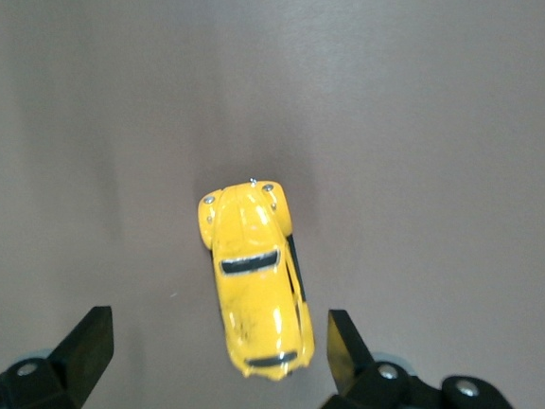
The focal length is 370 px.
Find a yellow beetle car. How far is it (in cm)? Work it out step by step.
Location: (243, 219)
Edge pixels: (236, 186), (281, 377)
Apparent size = √((281 - 236)² + (377 - 186)²) = 196 px
Real size ≈ 9.6 cm
Depth = focal length × real size / apparent size = 370 × 9.6 / 196 = 18.1 cm
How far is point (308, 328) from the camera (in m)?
0.18
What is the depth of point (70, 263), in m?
0.21
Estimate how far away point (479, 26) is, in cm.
19.1
